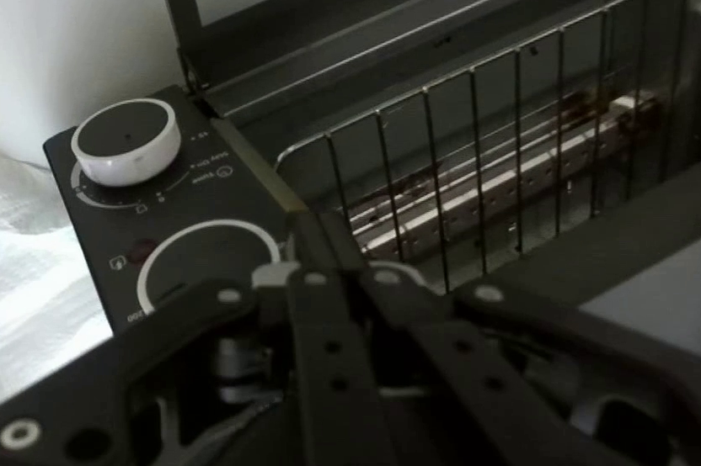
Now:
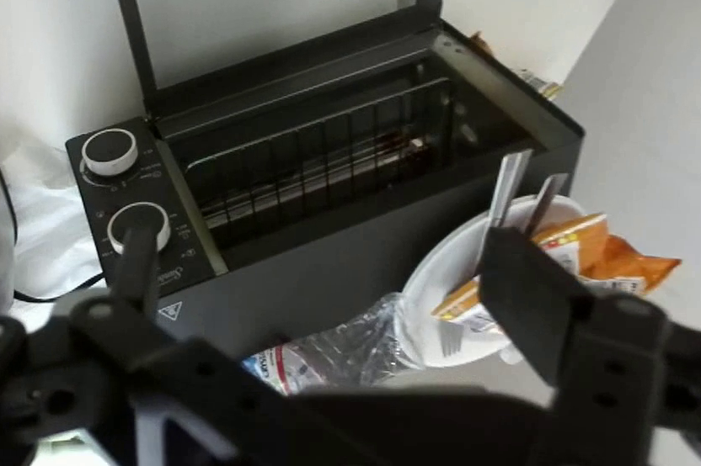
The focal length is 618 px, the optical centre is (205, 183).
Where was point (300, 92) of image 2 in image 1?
[449, 17]
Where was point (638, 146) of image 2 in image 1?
out of view
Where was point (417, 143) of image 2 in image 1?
[627, 103]
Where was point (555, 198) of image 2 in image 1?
out of view
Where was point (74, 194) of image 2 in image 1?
[69, 240]
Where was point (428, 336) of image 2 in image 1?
out of view
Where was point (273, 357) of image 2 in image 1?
out of view
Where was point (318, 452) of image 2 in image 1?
on the gripper
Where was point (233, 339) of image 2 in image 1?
out of view
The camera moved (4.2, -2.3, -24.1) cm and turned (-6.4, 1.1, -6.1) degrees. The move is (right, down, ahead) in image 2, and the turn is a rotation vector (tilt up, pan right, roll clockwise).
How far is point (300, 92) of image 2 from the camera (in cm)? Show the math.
In image 1: (449, 17)
Lens distortion: small
With the camera's turn undone = (449, 17) rotated by (6.4, -1.1, 6.1) degrees = (464, -30)
Parallax in x = 464 - 300 = 164 px
Pixels from centre = 464 - 205 = 259 px
Depth = (focal length * move right - pixels from centre * move ahead) / parallax = (618 * 4.2 - 259 * (-24.1)) / 164 = (2595.6 - (-6241.9)) / 164 = 8837.5 / 164 = 53.9 cm
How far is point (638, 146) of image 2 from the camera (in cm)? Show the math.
In image 1: out of view, so can't triangulate
Estimated depth ~ 99.5 cm
